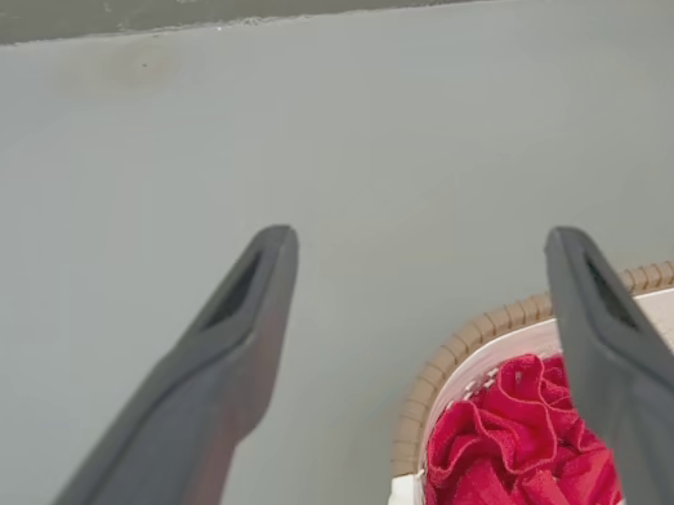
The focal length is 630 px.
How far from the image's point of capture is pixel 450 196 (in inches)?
17.32

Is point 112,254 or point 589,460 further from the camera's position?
point 112,254

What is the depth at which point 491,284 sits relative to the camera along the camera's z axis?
1.346ft

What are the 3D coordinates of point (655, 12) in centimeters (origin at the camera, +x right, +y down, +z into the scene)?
(27.6, -20.9, 50.9)

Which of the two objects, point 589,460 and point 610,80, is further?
point 610,80

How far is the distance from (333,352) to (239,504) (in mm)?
99

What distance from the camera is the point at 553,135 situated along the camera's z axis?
45.9cm

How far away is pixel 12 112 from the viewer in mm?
490

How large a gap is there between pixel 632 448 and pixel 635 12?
54.2 centimetres

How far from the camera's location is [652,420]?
70 mm

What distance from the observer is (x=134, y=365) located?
40.1 centimetres

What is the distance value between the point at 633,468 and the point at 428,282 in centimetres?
34.1

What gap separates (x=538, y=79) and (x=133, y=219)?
322 mm

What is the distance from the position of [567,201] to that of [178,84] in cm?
30.8

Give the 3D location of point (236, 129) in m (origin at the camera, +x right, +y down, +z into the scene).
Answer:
(-0.074, -0.092, 0.474)

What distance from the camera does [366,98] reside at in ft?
1.581

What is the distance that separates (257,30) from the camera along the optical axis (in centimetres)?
51.7

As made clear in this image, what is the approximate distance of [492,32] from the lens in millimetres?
505

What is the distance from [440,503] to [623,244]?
23.5 centimetres

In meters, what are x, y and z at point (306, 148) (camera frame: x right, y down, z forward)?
(-0.022, -0.077, 0.464)
